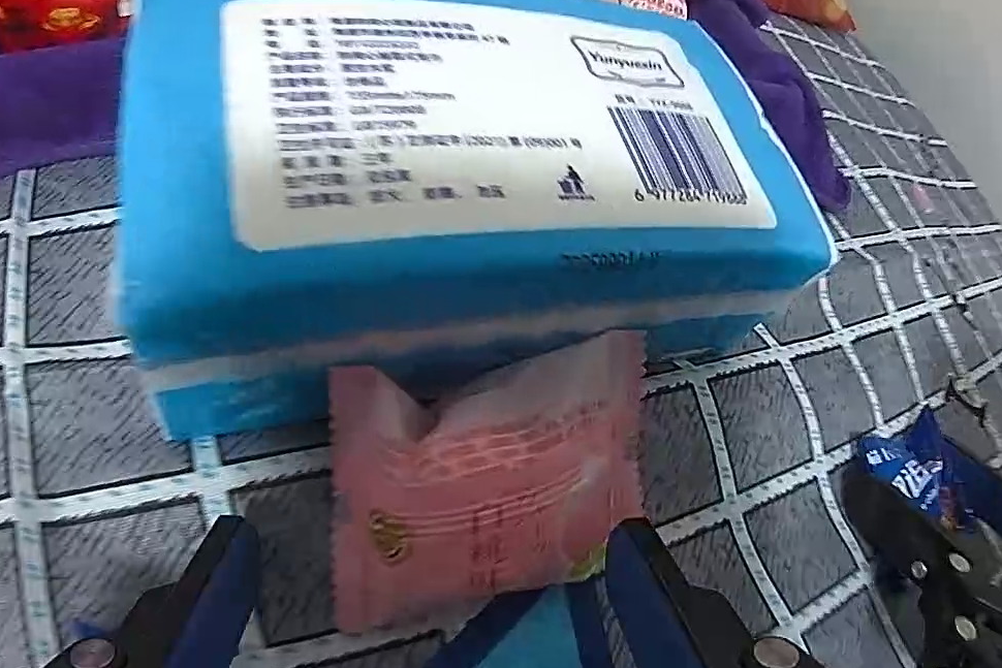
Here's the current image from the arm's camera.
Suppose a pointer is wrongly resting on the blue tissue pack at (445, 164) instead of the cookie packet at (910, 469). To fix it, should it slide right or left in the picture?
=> right
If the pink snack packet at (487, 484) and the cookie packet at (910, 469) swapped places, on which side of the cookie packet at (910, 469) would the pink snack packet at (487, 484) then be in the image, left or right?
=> right
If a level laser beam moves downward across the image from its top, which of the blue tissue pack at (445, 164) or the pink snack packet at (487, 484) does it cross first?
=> the blue tissue pack
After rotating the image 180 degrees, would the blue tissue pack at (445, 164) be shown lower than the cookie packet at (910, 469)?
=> yes
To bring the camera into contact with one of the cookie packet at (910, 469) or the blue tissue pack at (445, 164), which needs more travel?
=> the cookie packet
